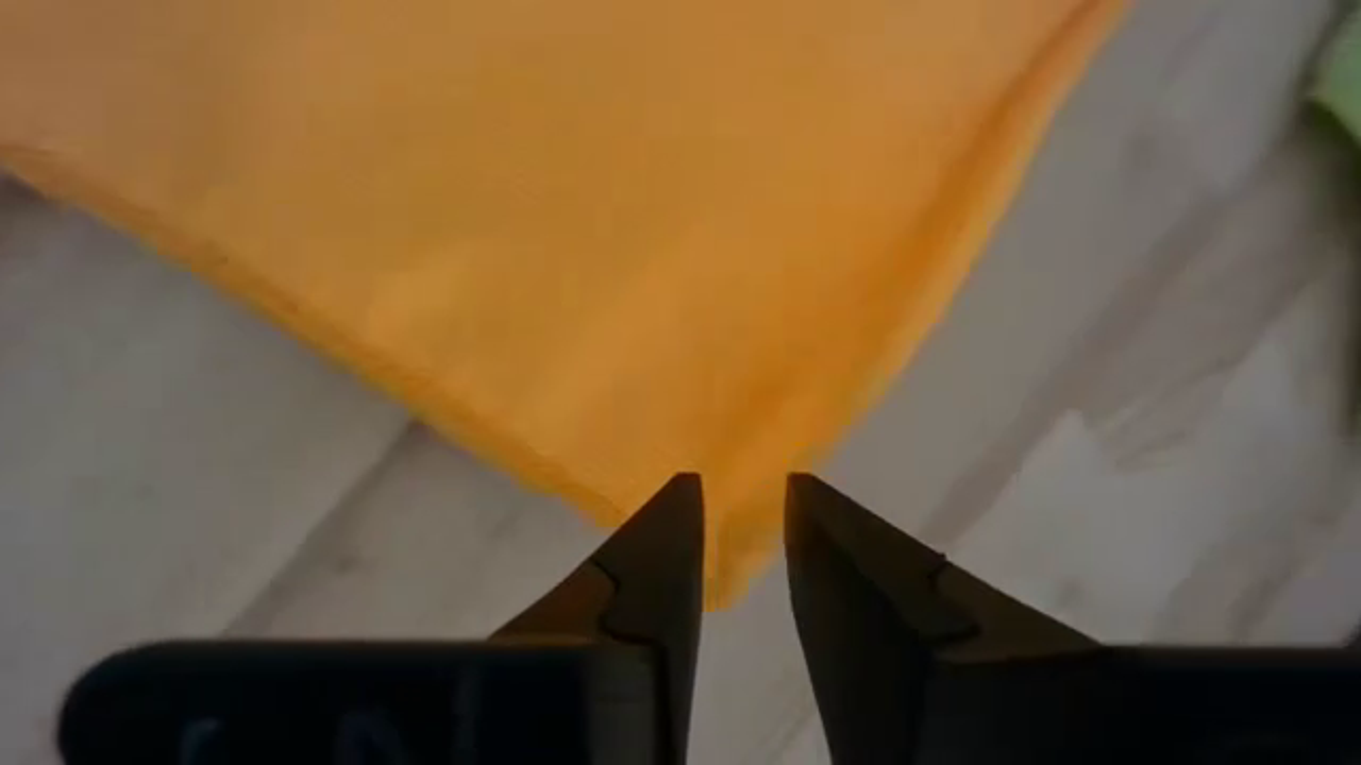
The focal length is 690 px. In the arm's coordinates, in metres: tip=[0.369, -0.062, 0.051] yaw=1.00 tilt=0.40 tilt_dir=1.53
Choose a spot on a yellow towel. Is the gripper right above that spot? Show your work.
Yellow towel: pixel (617, 213)
Where the gripper would land: (645, 436)
Gap right in the image ~ -0.008 m
Gap up in the image ~ 0.051 m
Image right, in the arm's axes = (cos(yaw), sin(yaw)) = (cos(1.00), sin(1.00)) = (0.540, 0.841)
Image up, in the arm's axes = (-sin(yaw), cos(yaw)) = (-0.841, 0.540)
Move = gap right * image right + gap up * image up = -0.008 * (0.540, 0.841) + 0.051 * (-0.841, 0.540) = (-0.047, 0.021) m
Target = tip + move = (0.369, -0.062) + (-0.047, 0.021) = (0.322, -0.041) m
Distance to move = sqrt((-0.047)**2 + 0.021**2) = 0.051 m
Lined up (within 0.02 m)? 0.051 >= 0.02, so no
